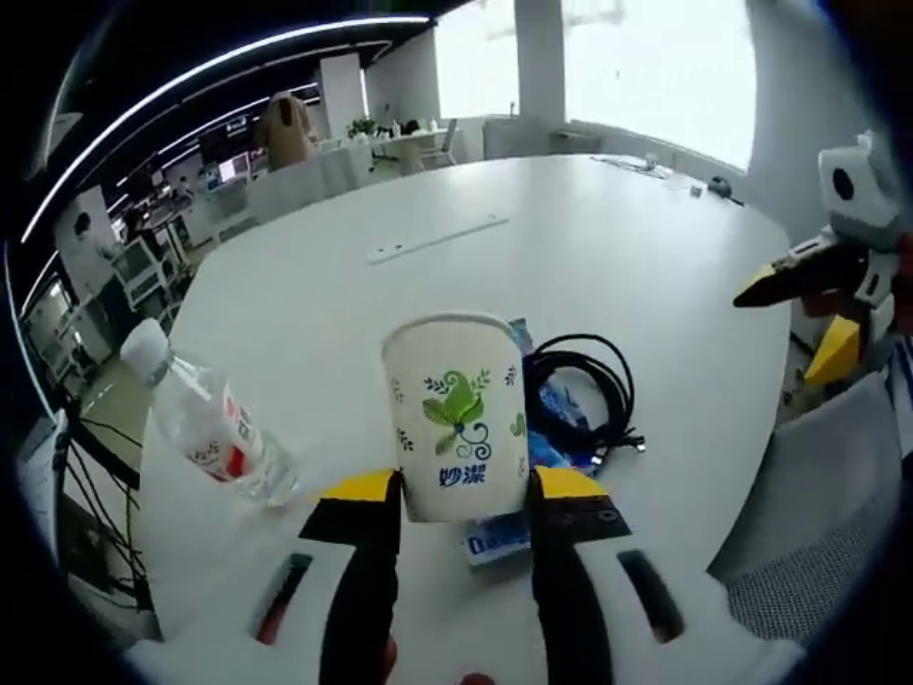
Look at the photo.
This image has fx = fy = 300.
How far should the jaws open to grab the paper cup? No need to be exact.
Answer:
It measures about 2 in.
